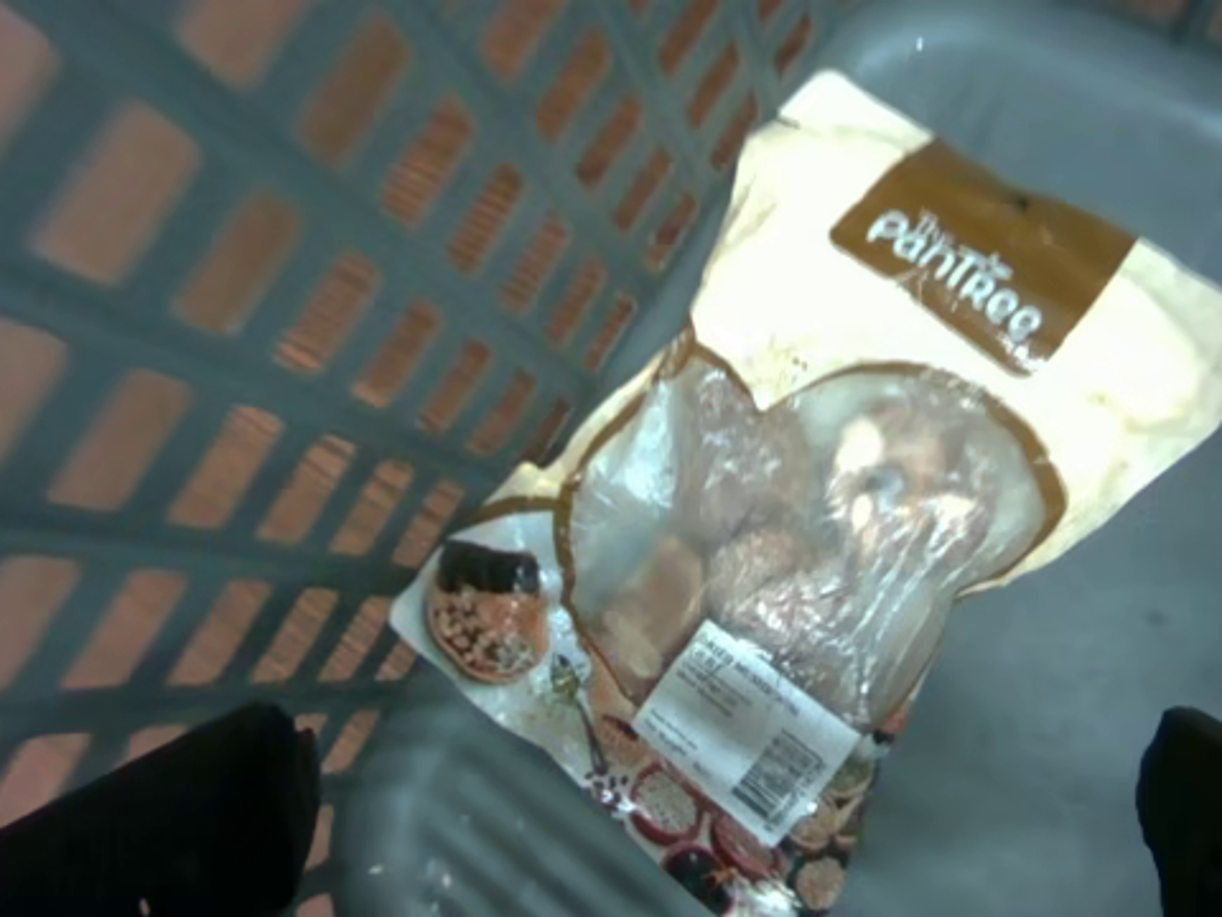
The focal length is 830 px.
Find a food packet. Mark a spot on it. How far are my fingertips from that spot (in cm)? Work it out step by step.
Where the fingertips would meet: pixel (694, 754), depth ≈ 9.5 cm
Food packet: pixel (950, 365), depth ≈ 22.4 cm
Ahead = object depth − fingertip depth = 22.4 − 9.5 = 12.9 cm
Right of the fingertips ≈ 6.8 cm
Down from the fingertips ≈ -6.0 cm
Straight-line distance = √(ahead² + right² + down²) = √(12.9² + 6.8² + (-6.0)²) = 15.8 cm
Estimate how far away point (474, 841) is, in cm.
25.3
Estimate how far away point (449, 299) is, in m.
0.187
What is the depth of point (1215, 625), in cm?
22.1
